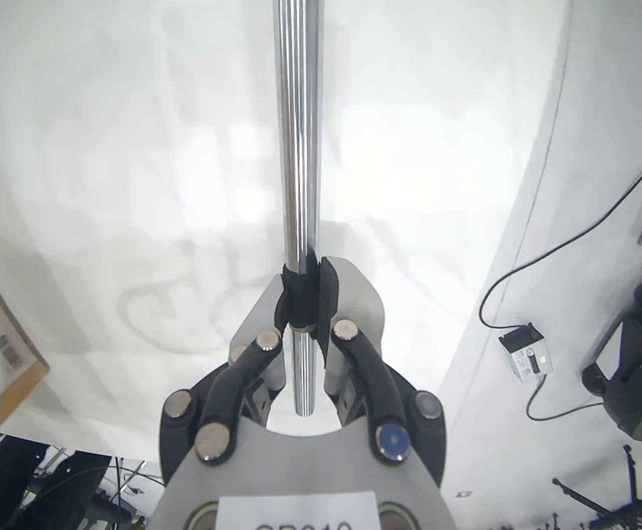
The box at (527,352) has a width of 13.6 cm.
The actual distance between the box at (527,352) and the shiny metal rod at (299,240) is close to 108.1 cm.
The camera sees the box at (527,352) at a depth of 80.4 cm.
